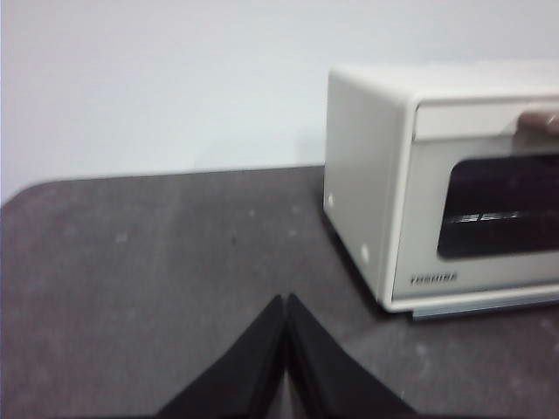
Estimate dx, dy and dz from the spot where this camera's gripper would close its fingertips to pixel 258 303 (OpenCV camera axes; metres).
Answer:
(-0.028, 0.062, 0.264)

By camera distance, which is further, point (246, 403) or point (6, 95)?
point (6, 95)

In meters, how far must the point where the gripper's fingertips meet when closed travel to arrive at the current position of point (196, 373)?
0.222

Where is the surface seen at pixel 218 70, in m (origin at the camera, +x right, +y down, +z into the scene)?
(-0.114, -0.238, 0.675)

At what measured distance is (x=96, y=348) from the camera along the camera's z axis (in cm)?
33.4

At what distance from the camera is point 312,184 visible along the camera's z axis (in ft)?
2.227

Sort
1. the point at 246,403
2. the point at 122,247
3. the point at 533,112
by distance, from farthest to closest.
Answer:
the point at 122,247 → the point at 533,112 → the point at 246,403

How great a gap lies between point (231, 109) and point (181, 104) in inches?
3.37

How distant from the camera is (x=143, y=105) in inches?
26.73

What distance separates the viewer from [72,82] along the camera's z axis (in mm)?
645

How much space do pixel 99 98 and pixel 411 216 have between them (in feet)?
1.889

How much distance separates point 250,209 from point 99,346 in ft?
0.973

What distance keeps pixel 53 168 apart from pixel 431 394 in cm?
68.5

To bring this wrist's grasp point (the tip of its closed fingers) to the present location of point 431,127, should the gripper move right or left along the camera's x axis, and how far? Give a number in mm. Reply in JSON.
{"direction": "right", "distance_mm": 97}

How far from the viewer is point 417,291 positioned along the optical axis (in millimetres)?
336

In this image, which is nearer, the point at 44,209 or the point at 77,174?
the point at 44,209

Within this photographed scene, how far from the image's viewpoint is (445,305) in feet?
1.133

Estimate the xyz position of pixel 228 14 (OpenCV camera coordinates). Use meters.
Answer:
(-0.093, -0.316, 0.642)

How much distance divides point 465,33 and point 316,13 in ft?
0.896

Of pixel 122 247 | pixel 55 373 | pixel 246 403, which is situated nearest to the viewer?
pixel 246 403

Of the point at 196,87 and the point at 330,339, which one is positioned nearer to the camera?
the point at 330,339

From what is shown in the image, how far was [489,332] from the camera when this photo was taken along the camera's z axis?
0.348m

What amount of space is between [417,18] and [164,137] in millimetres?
486

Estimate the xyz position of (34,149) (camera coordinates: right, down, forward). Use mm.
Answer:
(-428, -103, 678)

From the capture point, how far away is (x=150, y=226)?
0.539m

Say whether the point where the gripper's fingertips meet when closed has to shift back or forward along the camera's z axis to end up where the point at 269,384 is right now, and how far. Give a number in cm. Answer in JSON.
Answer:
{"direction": "back", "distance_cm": 3.2}

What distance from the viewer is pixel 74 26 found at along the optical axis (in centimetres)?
61.3
